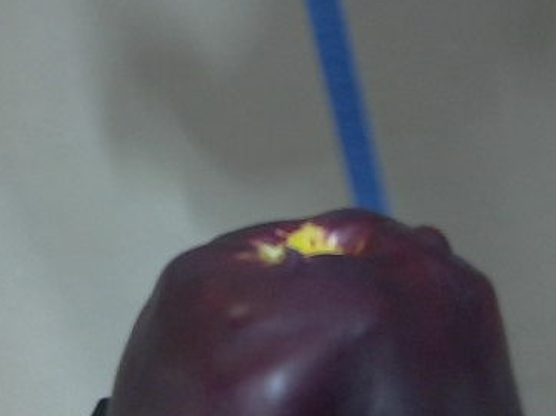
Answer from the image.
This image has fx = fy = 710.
**Question:** What's the straight distance from the spot at (174, 108) over to the spot at (16, 355)? Use mm. Leave out the unit.
**Answer:** 102

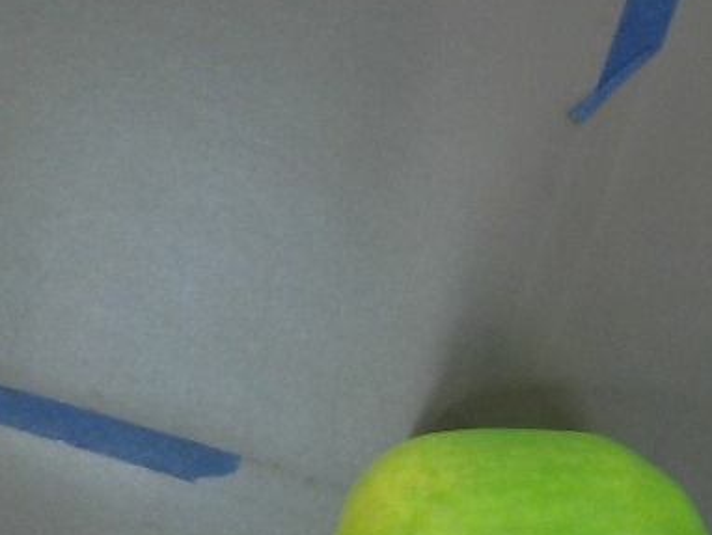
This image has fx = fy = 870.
**Question:** What's the straight distance from the spot at (41, 457) over to the spot at (276, 334)? Use mm. Leave out the unit.
**Answer:** 65

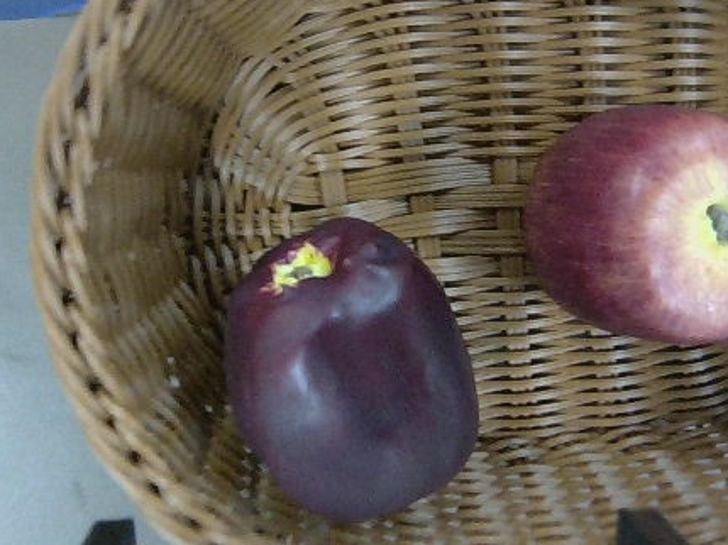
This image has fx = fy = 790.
**Question:** What's the straight distance from the spot at (327, 97) over to the spot at (525, 303)? Use mm. Leave out the unit.
**Answer:** 103

